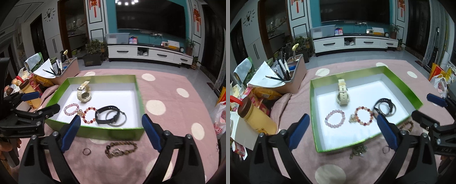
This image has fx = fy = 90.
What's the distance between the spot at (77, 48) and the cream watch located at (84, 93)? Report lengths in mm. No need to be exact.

3327mm

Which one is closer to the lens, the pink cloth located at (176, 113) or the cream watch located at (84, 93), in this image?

the pink cloth

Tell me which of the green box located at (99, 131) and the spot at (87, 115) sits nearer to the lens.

the green box located at (99, 131)

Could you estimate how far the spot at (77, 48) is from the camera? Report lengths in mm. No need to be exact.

2896mm

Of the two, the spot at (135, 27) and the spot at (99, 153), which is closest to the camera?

the spot at (99, 153)

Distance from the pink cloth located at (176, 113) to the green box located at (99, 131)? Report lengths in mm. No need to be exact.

259mm

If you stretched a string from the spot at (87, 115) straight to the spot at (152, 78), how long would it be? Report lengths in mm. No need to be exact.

354mm

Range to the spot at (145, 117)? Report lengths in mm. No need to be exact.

102mm

